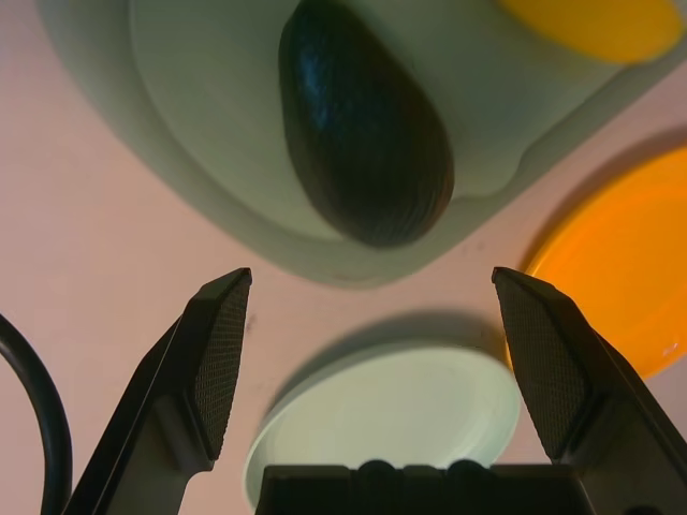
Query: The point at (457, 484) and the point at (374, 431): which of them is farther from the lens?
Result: The point at (374, 431).
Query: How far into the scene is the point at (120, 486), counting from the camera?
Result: 2.5 inches.
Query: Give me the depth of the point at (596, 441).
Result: 3.1 inches.
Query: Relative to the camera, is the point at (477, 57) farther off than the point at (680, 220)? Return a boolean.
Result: False
